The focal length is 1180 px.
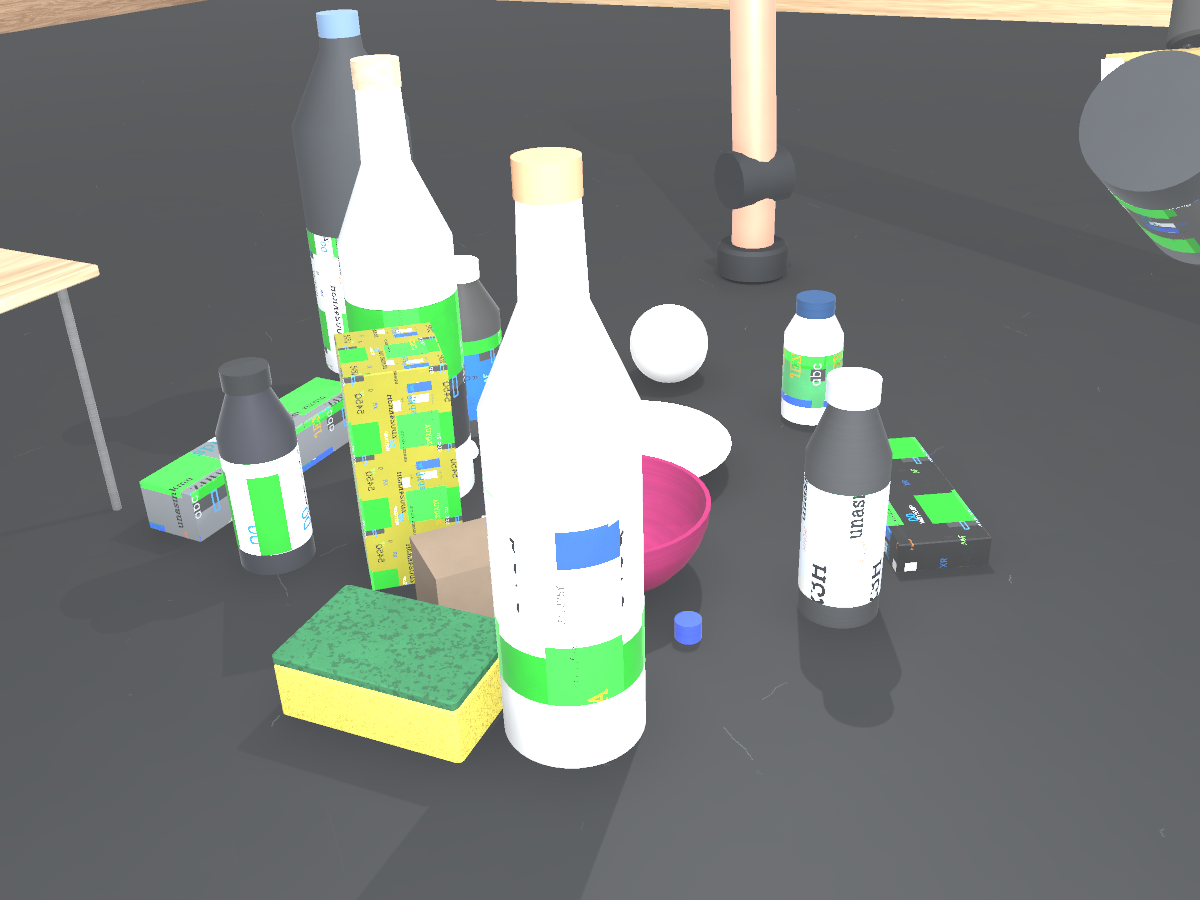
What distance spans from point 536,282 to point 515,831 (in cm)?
26.0

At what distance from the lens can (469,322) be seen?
88.8 centimetres

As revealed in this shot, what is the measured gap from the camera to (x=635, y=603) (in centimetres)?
57.3

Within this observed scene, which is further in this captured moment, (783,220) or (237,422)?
(783,220)

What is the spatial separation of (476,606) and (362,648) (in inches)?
3.12

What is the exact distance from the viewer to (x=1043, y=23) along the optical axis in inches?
108.32

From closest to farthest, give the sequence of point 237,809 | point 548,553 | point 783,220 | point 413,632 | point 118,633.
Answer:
point 548,553, point 237,809, point 413,632, point 118,633, point 783,220

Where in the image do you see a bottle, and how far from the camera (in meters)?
[262, 471], 0.729 meters

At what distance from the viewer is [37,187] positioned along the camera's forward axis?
167.7cm

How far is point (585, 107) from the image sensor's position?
2056 mm

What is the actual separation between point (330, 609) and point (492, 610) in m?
0.092

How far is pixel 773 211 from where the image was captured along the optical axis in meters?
1.214

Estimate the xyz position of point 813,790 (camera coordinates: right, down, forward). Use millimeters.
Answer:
(105, 167, 577)

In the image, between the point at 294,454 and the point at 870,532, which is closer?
the point at 870,532

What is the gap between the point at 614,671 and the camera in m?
0.577

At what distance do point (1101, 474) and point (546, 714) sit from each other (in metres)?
0.483

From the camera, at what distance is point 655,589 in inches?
28.96

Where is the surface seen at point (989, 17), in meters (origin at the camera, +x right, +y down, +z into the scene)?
(0.936, -1.040, 2.828)
